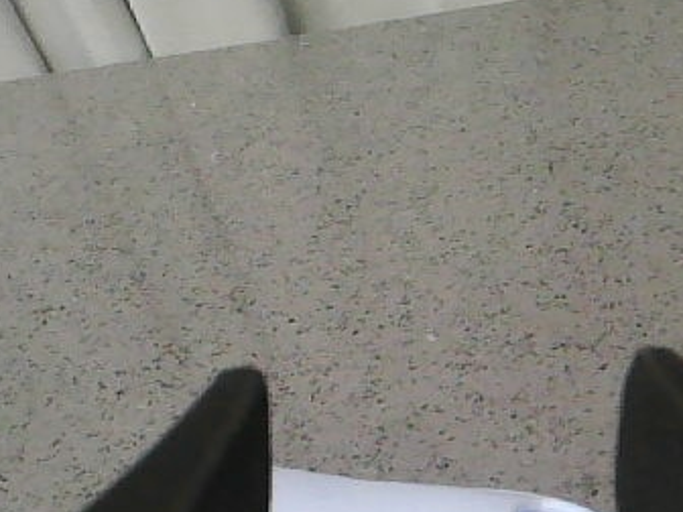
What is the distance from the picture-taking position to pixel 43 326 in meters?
0.468

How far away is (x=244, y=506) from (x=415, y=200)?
1.214 ft

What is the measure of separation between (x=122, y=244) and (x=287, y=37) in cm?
20.5

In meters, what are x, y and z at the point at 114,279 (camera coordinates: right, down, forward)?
(-0.104, 0.010, 0.481)

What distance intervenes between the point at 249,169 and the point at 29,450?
180 mm

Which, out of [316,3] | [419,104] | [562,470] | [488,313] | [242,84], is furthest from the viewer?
[316,3]

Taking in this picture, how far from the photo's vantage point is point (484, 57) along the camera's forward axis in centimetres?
55.2

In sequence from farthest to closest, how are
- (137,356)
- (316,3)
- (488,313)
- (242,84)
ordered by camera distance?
(316,3) > (242,84) > (137,356) > (488,313)

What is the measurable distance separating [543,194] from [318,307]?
0.113 meters

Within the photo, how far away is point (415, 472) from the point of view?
1.133 feet

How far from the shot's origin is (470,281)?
0.411 metres

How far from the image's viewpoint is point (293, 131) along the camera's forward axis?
0.545 metres

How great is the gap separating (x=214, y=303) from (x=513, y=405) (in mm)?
151

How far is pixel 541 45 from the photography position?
54.8 cm

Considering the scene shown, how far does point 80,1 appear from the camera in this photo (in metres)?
0.650

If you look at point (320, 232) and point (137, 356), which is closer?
point (137, 356)

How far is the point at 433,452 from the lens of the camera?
35.0cm

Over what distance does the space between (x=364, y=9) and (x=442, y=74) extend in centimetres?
11.5

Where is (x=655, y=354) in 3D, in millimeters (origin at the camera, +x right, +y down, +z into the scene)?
(35, 11, 111)

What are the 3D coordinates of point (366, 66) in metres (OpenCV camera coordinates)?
(0.015, -0.112, 0.582)

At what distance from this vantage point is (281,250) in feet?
1.518

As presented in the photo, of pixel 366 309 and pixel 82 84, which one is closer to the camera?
pixel 366 309

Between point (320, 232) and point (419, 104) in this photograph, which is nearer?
point (320, 232)
